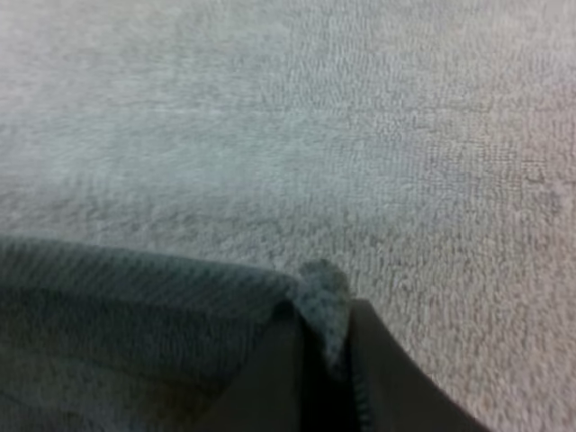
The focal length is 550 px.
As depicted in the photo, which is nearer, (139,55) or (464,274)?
(464,274)

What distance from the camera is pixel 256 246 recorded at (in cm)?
21.3

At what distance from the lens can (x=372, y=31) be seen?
0.745ft

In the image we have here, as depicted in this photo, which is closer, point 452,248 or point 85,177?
point 452,248

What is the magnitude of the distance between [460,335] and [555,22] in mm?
123

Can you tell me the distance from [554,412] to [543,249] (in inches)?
2.06

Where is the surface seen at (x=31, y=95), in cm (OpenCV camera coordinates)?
(-12.6, -6.1, 26.4)

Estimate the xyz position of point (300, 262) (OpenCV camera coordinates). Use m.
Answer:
(0.002, 0.014, 0.207)

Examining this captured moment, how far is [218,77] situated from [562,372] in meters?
0.174

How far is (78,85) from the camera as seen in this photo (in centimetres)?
25.8

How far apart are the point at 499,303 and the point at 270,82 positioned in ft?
0.415

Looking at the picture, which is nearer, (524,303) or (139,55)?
(524,303)

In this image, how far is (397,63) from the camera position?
22.0 cm

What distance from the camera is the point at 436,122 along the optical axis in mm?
209

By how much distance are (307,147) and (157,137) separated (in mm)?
68

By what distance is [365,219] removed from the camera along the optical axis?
205 millimetres

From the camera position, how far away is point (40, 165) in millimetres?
251

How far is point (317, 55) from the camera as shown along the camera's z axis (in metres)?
0.230

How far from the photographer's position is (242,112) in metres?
0.232

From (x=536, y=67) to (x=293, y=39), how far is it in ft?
0.320

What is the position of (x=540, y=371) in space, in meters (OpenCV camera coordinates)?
(0.078, 0.047, 0.176)
